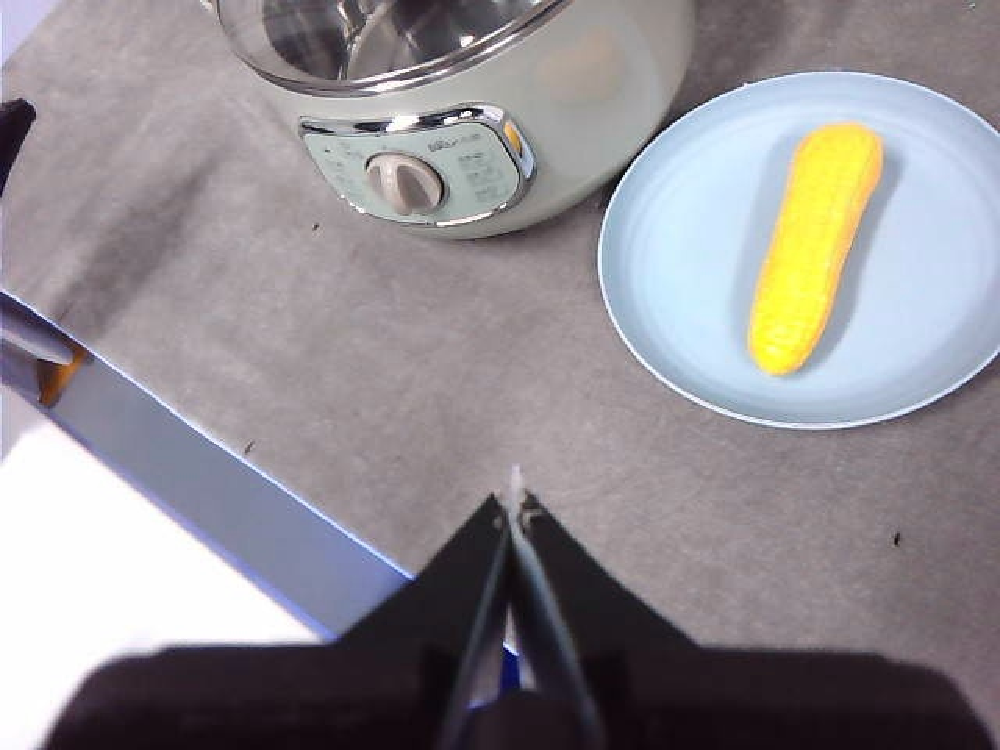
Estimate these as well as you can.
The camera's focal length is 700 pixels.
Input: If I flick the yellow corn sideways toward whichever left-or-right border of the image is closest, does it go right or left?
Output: right
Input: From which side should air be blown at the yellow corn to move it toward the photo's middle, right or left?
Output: right
